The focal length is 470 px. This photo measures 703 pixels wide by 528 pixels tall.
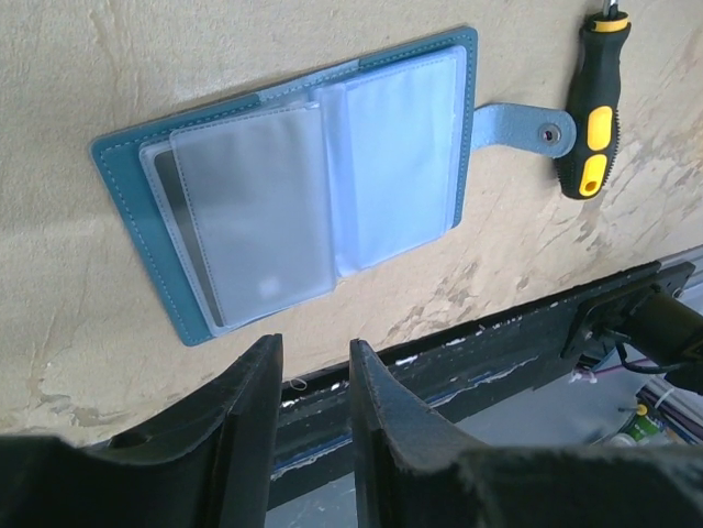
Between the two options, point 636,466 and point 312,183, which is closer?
point 636,466

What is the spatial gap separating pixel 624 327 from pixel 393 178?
37.8 cm

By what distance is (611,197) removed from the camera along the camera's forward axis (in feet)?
1.172

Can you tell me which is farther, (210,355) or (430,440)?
(210,355)

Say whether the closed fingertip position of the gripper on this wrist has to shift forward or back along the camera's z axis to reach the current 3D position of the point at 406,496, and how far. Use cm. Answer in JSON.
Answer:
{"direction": "back", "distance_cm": 10.1}

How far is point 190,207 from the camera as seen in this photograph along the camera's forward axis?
171mm

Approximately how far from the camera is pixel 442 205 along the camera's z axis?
239mm

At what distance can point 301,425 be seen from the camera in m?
0.302

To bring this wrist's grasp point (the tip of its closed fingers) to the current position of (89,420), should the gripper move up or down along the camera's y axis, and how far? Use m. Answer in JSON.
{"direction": "down", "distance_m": 0.046}

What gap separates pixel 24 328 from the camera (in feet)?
0.558

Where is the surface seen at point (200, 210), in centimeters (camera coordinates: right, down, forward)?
(-5.6, -2.0, 17.3)

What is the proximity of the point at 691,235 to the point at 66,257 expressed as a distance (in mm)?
577

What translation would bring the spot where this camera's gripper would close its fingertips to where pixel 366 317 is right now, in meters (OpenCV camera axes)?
(0.020, 0.006, 0.132)

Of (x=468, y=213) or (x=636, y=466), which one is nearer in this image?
(x=636, y=466)

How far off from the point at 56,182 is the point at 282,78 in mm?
84

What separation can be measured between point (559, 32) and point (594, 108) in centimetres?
4.4

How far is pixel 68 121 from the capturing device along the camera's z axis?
14.1 centimetres

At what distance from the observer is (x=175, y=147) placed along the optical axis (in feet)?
0.515

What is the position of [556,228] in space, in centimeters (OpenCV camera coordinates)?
(14.6, -2.6, 34.0)

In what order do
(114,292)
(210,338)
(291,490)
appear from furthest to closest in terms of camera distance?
1. (291,490)
2. (210,338)
3. (114,292)

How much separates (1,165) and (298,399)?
19.9cm

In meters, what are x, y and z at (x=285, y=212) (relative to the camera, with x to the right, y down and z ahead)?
(-0.027, -0.021, 0.192)

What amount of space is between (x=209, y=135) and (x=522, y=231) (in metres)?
0.227

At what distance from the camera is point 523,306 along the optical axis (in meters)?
0.390

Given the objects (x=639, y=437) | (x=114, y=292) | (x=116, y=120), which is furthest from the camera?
(x=639, y=437)

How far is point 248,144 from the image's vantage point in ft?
0.554

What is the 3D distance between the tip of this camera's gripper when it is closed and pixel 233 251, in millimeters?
63
